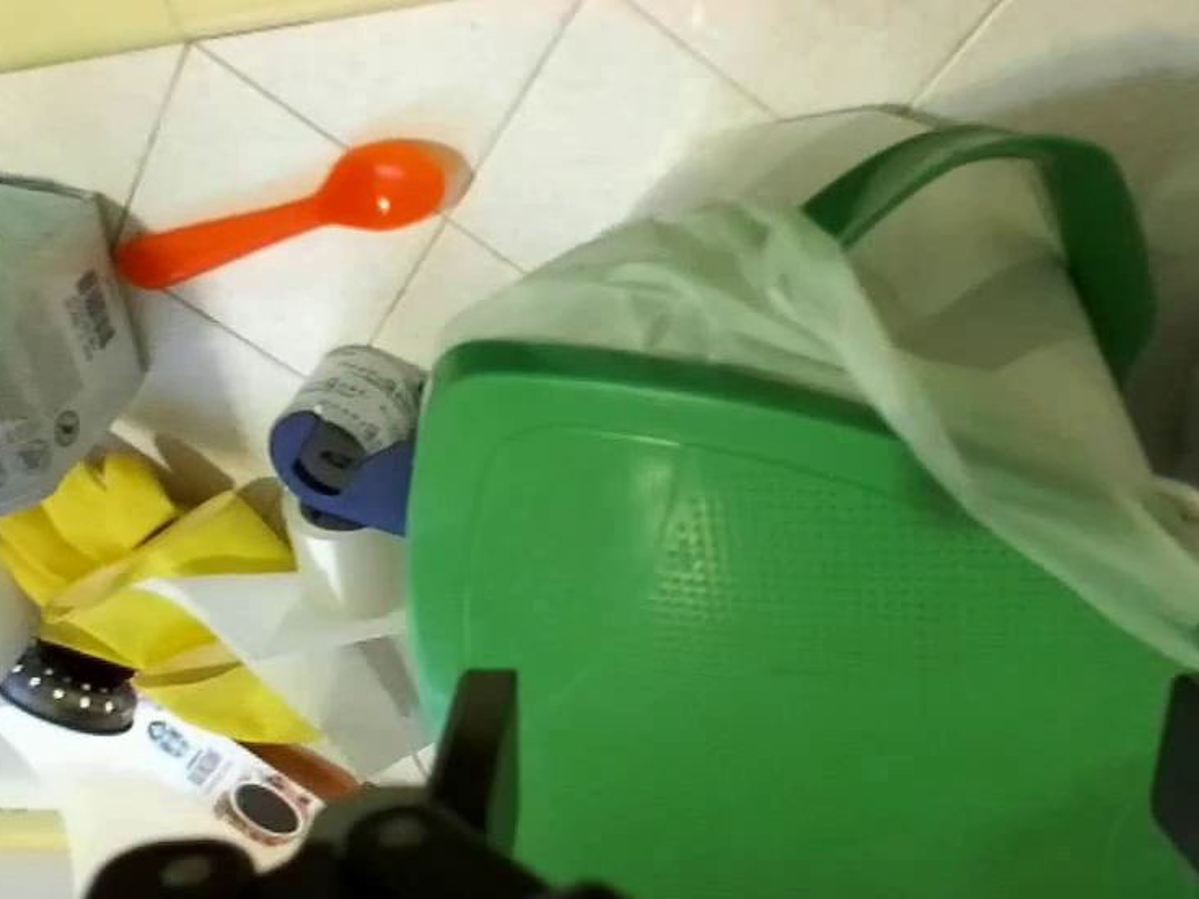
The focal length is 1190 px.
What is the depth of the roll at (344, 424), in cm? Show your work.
True span: about 7.8 cm
Opposite edges: (330, 528), (356, 346)
Span in pixels = sqrt((356 - 330)^2 + (528 - 346)^2) = 184 px
Distance = focal length * true span / span in pixels = 1190 * 7.8 / 184 = 50.4 cm
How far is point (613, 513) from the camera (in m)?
0.250
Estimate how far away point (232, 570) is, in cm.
56.8
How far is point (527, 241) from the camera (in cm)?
46.4
